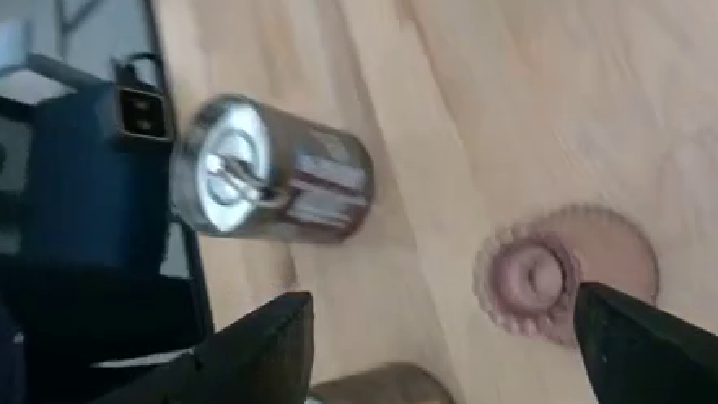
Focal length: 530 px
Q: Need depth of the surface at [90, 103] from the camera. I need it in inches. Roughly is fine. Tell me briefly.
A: Estimated at 45 inches.
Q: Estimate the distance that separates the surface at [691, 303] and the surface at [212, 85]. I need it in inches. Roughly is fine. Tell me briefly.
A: Approximately 14 inches.
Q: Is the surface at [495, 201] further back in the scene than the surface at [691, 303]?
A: Yes
